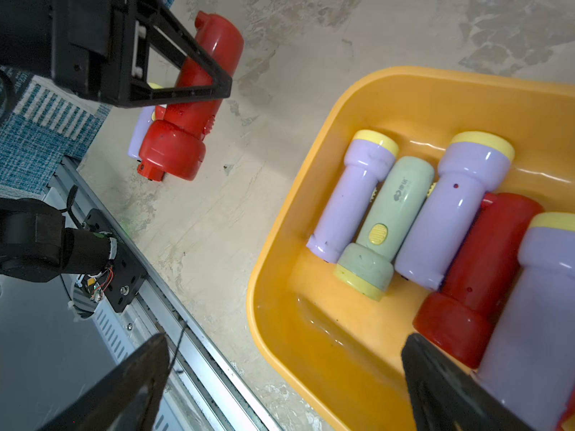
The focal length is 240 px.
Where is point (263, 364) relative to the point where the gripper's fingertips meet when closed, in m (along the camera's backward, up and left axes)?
(-0.171, -0.102, 0.027)

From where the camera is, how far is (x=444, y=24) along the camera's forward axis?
269 mm

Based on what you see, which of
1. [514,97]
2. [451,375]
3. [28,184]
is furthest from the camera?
[28,184]

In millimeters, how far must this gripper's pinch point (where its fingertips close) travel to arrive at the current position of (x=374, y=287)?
127

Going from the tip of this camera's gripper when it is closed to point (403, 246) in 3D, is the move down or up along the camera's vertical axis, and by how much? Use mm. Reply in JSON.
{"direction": "up", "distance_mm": 25}

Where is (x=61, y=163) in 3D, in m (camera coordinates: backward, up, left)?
(-0.564, 0.114, 0.529)

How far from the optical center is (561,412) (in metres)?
0.136

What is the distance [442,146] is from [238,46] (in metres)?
0.208

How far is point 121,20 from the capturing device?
141mm

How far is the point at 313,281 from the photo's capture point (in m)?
0.263

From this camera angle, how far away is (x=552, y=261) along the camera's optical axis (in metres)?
0.144

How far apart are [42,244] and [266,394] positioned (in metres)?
0.318

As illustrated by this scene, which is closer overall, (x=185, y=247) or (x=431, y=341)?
(x=431, y=341)

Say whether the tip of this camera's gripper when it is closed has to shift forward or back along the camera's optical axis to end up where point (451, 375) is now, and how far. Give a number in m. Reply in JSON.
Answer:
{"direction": "back", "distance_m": 0.023}

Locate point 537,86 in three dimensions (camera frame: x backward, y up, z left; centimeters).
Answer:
(-15.9, 7.9, -16.4)

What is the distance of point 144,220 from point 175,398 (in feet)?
0.807

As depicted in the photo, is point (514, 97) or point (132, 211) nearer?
point (514, 97)

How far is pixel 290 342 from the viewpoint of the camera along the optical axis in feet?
0.696

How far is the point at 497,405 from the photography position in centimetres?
6.3

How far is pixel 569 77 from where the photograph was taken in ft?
0.698

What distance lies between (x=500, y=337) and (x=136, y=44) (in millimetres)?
283

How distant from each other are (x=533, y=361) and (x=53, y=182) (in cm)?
81.1

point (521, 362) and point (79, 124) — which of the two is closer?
point (521, 362)

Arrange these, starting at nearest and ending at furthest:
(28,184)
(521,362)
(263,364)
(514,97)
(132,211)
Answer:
(521,362) → (514,97) → (263,364) → (132,211) → (28,184)

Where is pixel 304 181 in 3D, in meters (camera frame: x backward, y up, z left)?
(-0.218, 0.029, -0.015)

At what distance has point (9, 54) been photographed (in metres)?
0.131

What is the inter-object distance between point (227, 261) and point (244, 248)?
0.030m
